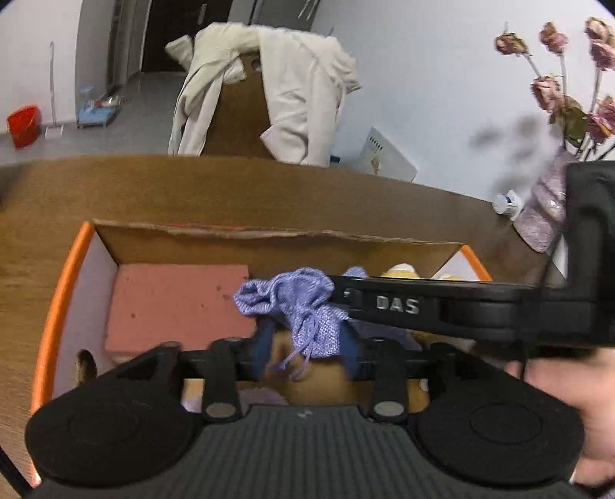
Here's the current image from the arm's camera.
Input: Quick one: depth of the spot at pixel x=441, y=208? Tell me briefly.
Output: 47.8 cm from the camera.
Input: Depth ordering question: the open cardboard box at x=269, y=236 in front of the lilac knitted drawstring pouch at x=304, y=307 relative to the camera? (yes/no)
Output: No
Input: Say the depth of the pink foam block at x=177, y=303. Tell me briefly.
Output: The pink foam block at x=177, y=303 sits about 17.5 cm away.
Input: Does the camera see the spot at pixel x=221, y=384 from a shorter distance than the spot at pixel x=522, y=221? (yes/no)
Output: Yes
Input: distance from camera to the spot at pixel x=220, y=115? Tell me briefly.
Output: Approximately 77.6 cm.
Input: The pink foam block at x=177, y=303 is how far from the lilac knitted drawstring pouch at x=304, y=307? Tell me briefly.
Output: It comes to 8.5 cm.
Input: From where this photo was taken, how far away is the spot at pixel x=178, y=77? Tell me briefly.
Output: I'd estimate 318.2 cm.
